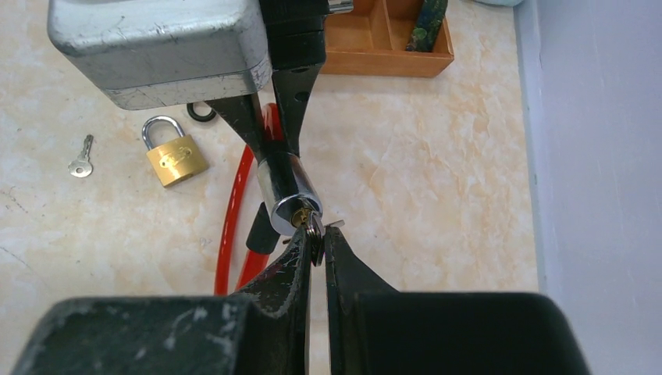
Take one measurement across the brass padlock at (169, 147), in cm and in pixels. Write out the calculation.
Real size ≈ 4.6 cm
Edges: (149, 159), (191, 136)
Size in the image = sqrt((191 - 149)^2 + (159 - 136)^2) = 48 px
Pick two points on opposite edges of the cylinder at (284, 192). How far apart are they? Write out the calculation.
Real size ≈ 2.3 cm
Edges: (265, 202), (309, 180)
Size in the image = sqrt((309 - 265)^2 + (202 - 180)^2) = 49 px
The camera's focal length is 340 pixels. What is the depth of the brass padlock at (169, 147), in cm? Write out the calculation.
Depth = focal length * real size / size in the image = 340 * 4.6 / 48 = 32.6 cm
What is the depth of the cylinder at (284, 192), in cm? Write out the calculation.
Depth = focal length * real size / size in the image = 340 * 2.3 / 49 = 16.0 cm
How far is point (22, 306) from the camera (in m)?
0.294
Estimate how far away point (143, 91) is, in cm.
7.8
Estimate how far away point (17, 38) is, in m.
0.336
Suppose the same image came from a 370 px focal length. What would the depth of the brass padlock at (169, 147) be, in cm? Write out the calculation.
Depth = focal length * real size / size in the image = 370 * 4.6 / 48 = 35.5 cm
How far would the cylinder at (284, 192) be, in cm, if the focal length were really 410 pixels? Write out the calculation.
Depth = focal length * real size / size in the image = 410 * 2.3 / 49 = 19.2 cm
